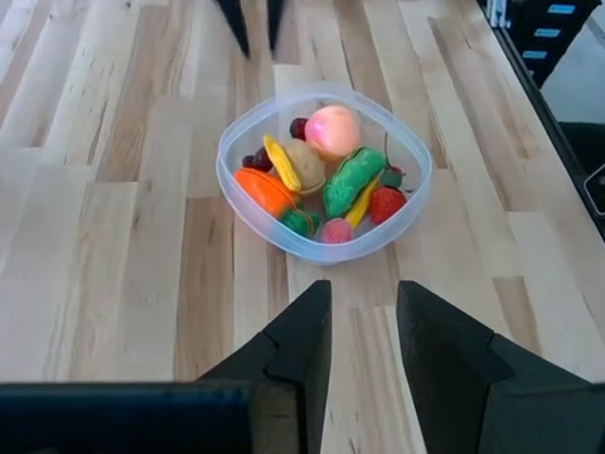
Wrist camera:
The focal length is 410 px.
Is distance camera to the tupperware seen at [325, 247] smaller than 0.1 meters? No.
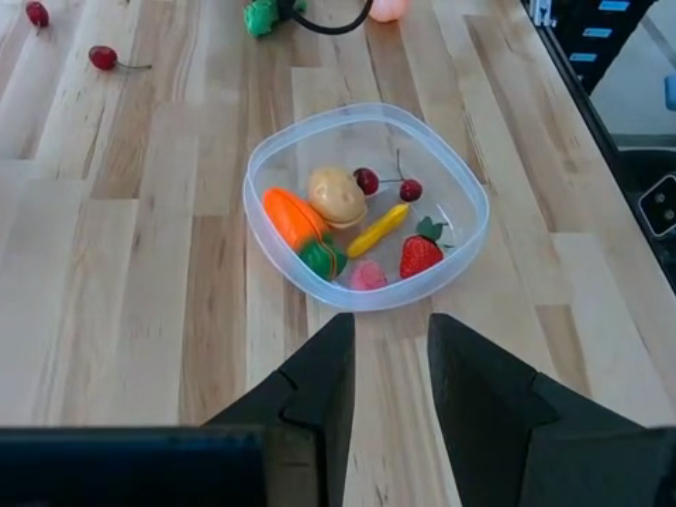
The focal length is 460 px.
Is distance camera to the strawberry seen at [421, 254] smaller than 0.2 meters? No.
